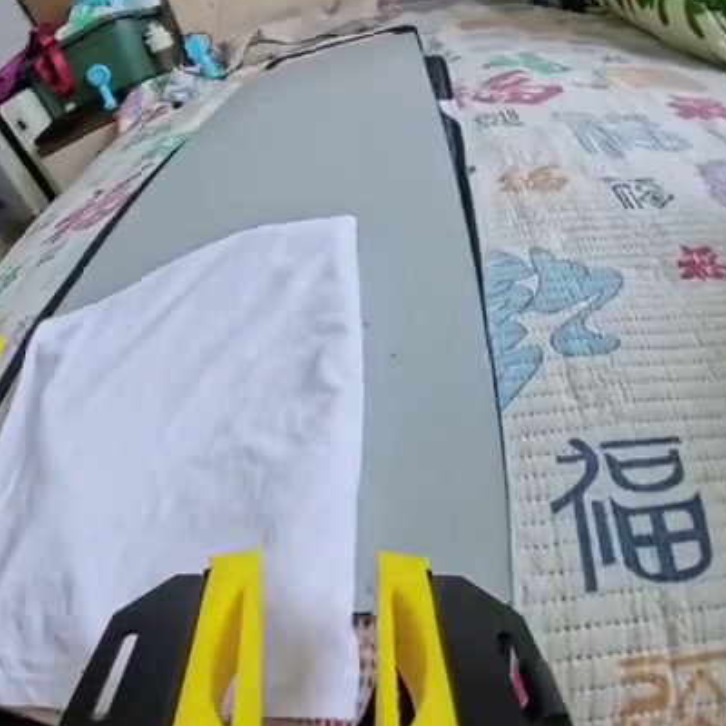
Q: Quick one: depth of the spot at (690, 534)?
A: 22.7 cm.
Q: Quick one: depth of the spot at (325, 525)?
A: 25.3 cm.
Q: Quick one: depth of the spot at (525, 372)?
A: 32.5 cm.
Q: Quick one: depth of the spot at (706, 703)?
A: 17.0 cm.
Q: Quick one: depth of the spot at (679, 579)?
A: 21.1 cm.
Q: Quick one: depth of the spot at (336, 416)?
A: 30.2 cm.
